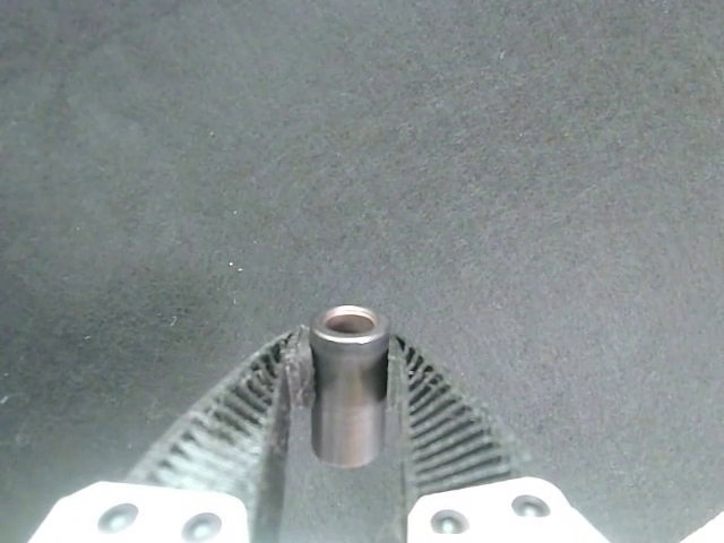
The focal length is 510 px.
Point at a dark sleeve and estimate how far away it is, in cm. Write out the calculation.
Pixel: (350, 384)
Edges: (350, 306), (350, 467)
Apparent size = 467 - 306 = 161 px
Real size ≈ 4.1 cm
Depth = focal length · real size / apparent size = 510 · 4.1 / 161 = 13.0 cm
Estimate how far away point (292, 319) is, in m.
0.207
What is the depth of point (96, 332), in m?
0.197
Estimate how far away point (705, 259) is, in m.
0.234
